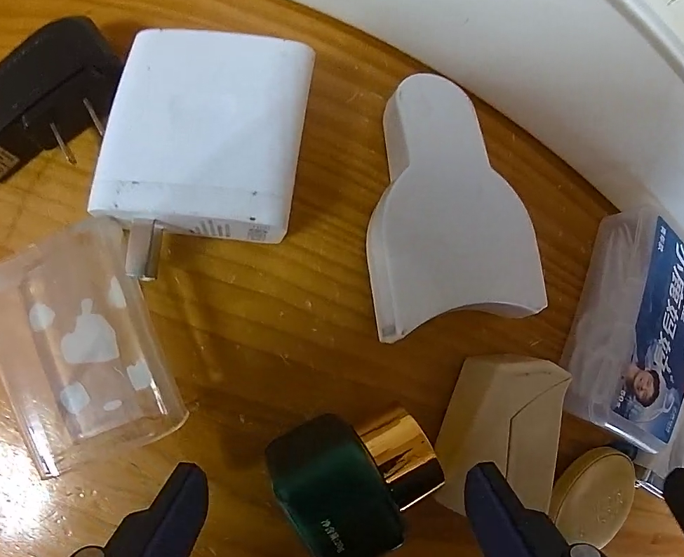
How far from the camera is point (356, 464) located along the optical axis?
0.098 meters

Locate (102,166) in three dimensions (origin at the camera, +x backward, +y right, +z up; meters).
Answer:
(-0.095, -0.060, 0.031)

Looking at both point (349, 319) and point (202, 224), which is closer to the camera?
point (202, 224)

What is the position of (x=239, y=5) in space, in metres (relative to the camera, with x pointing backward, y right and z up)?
(-0.136, -0.037, 0.104)

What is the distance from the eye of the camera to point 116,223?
101 mm

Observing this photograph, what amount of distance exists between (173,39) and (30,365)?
0.314ft

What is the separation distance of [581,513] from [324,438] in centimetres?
12.1

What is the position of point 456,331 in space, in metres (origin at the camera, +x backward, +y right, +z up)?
(-0.146, 0.040, -0.018)

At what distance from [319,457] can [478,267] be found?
0.070 m

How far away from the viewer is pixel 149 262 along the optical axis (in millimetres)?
105

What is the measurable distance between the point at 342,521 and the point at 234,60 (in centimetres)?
12.3

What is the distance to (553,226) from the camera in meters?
0.159

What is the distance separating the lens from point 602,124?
0.122m

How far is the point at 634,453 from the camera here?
154 mm

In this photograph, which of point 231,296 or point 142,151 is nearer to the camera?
point 142,151

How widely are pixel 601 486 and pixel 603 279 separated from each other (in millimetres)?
86

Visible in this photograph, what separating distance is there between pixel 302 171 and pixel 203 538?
0.126 metres

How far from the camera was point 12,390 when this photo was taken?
0.293 ft

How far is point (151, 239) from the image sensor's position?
105mm

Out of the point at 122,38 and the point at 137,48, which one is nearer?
the point at 137,48

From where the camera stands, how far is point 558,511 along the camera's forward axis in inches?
5.44
